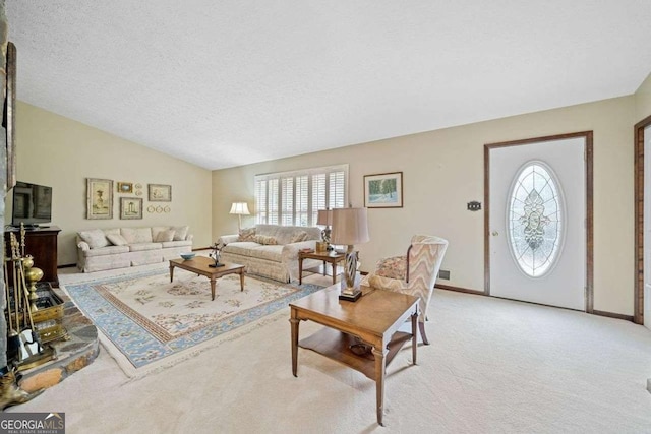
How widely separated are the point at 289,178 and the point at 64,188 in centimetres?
473

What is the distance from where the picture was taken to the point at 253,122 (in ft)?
14.8

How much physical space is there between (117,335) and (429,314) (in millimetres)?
3296

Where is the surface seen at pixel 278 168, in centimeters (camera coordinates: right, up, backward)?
(-115, 118, -628)

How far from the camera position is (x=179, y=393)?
1733 mm

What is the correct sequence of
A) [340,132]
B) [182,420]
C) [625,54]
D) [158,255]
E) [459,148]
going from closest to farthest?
[182,420] < [625,54] < [459,148] < [340,132] < [158,255]

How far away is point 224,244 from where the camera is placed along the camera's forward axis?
5781 millimetres

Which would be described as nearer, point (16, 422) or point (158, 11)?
point (16, 422)

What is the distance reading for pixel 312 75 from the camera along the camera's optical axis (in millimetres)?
3096

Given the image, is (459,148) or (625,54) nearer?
(625,54)

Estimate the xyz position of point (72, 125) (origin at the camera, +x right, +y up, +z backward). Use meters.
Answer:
(-5.44, 1.97, -5.58)

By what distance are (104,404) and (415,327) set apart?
218 cm

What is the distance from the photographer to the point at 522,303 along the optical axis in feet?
11.1

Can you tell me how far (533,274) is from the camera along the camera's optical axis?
3.38 m

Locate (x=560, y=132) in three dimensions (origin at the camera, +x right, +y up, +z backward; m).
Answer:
(2.90, 1.04, -3.19)

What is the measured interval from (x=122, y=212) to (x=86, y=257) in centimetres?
166

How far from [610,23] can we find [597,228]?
2.12 metres

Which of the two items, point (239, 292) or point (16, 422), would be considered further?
point (239, 292)

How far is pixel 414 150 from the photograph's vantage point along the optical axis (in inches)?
169

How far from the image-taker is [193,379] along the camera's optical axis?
6.16 ft

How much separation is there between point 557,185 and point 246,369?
159 inches

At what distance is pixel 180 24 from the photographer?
259 centimetres

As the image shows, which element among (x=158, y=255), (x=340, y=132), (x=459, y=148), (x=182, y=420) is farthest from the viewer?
(x=158, y=255)
